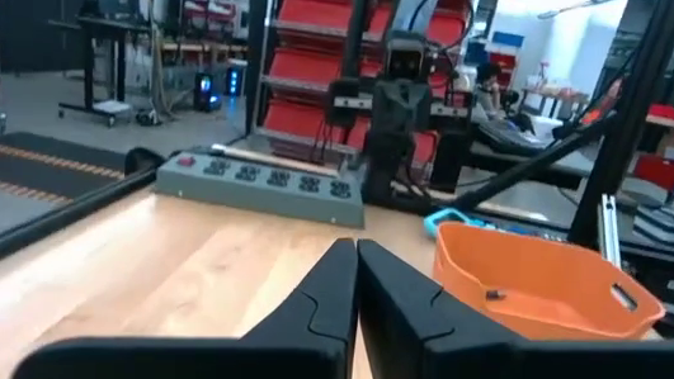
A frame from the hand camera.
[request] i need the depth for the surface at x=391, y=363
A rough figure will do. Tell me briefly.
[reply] It's 8 cm away.
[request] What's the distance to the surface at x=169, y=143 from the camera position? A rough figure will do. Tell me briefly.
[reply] 372 cm.
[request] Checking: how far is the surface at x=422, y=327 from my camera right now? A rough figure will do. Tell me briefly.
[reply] I'd estimate 6 cm.
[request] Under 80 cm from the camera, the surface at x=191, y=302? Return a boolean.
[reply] true
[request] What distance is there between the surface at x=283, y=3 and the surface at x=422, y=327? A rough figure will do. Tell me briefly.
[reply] Roughly 278 cm.
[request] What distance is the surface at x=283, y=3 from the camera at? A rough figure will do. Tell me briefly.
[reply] Maybe 256 cm.
